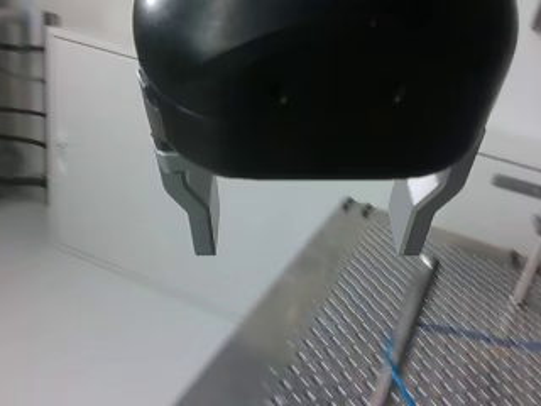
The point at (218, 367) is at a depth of 405 mm.
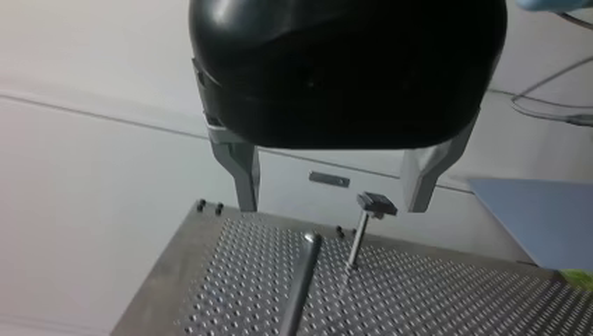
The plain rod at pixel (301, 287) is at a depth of 256 mm.
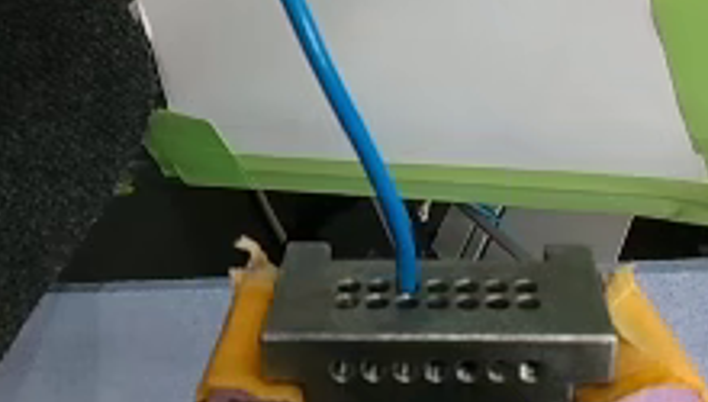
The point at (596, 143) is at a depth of 354 mm.
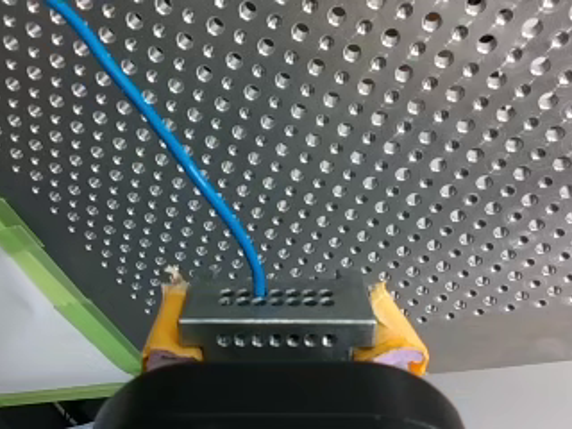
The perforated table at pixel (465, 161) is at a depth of 307 mm.
